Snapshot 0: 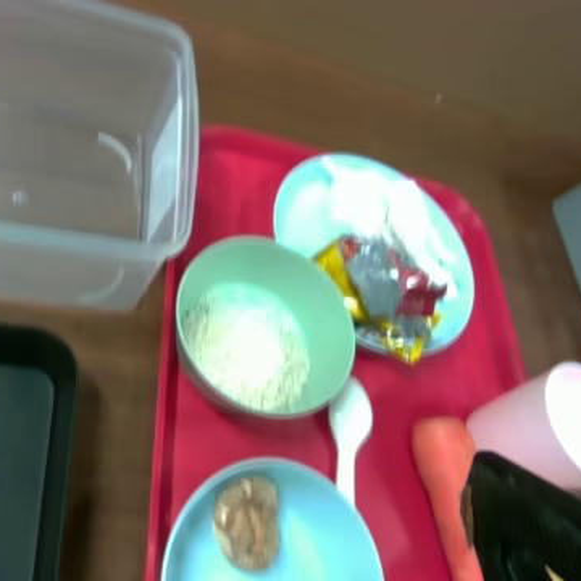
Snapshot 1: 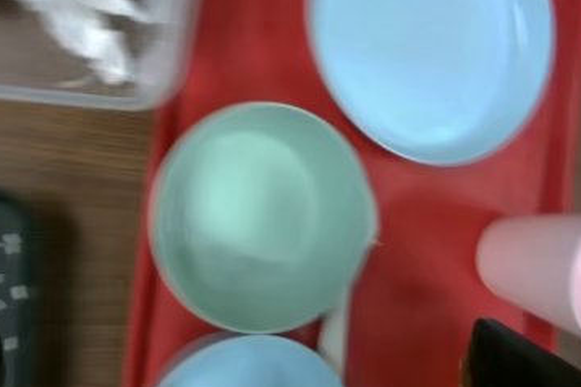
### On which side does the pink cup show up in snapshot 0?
right

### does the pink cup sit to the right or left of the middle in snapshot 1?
right

